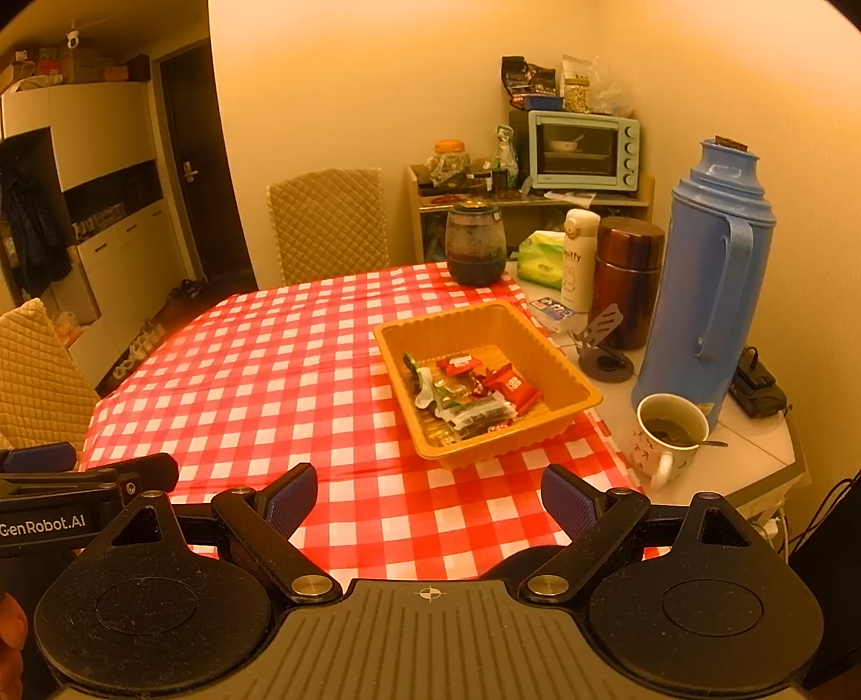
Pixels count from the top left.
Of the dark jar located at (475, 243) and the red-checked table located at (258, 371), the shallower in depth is the red-checked table.
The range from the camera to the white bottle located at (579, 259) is 64 cm.
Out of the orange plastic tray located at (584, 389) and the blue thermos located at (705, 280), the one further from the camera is the orange plastic tray.
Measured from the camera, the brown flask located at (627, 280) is 54 cm away.
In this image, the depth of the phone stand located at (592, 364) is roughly 57 cm.
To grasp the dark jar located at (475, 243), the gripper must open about 12 cm.
